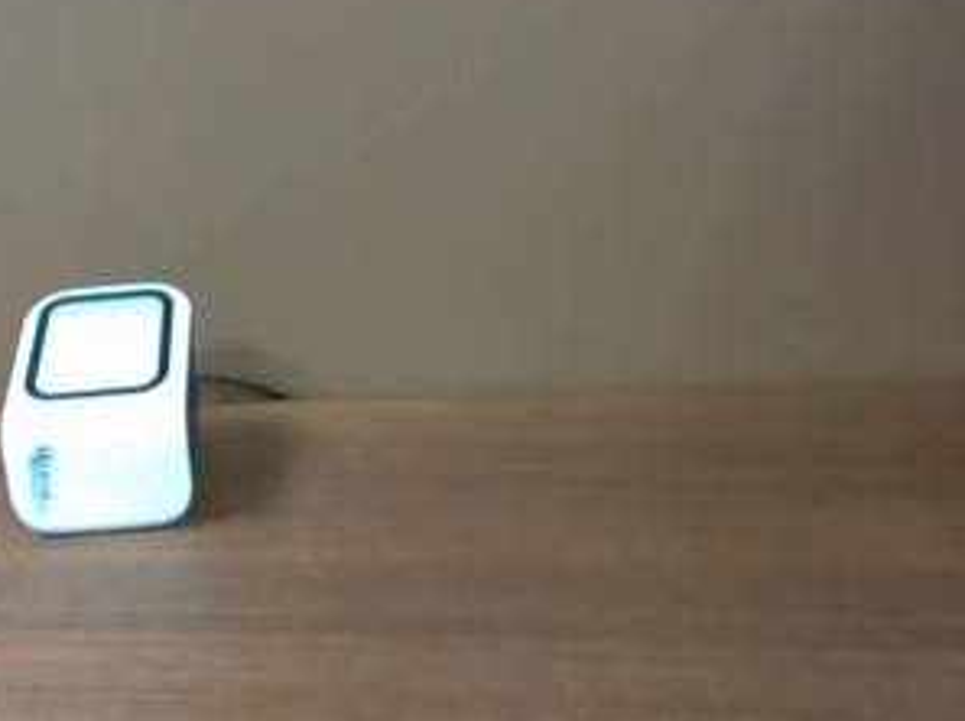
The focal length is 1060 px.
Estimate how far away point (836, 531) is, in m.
0.47
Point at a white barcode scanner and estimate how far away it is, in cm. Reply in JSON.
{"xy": [95, 423], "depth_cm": 50.1}
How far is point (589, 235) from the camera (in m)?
0.58
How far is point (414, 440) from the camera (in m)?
0.58
